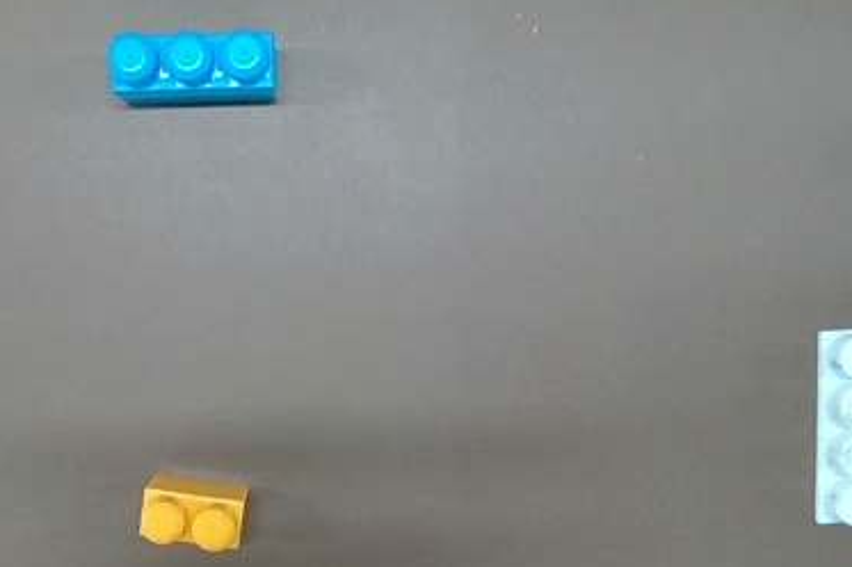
Confirm or deny: the yellow block is wider than 8 centimetres.
Answer:
no
Find the depth of the yellow block.
Answer:
around 54.7 centimetres
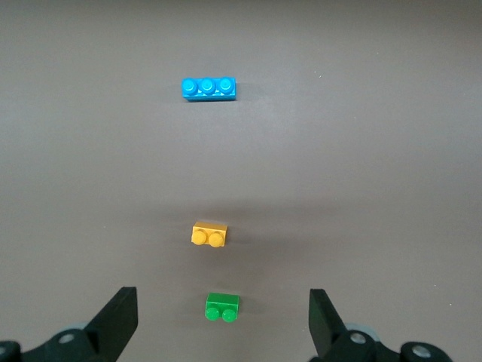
Confirm or deny: the green brick near (223,306) is wider than 10 centimetres.
Answer:
no
Find the depth of the green brick near (223,306).
Answer:
around 56.4 centimetres
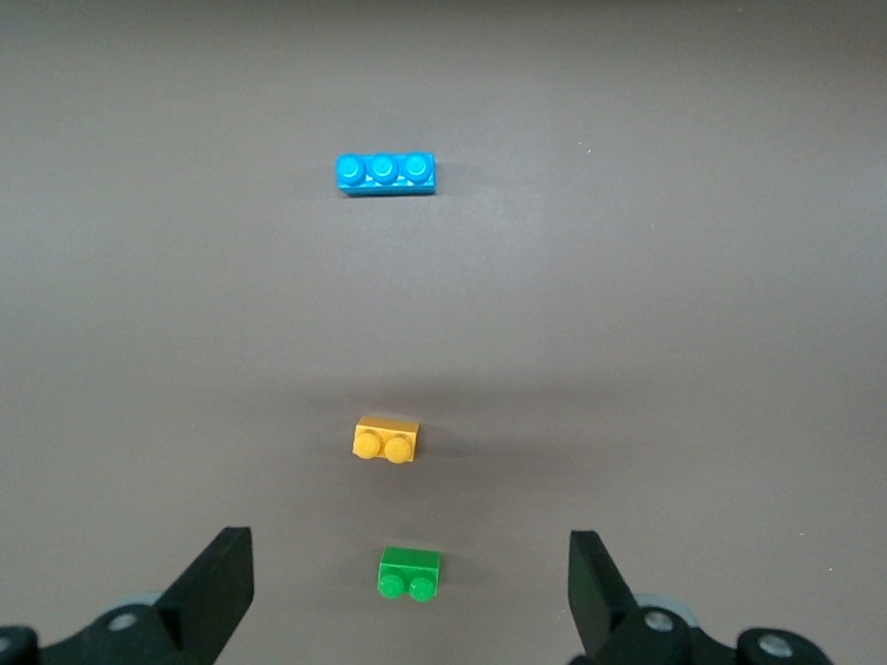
Find the depth of the yellow block.
Answer:
around 54.9 centimetres
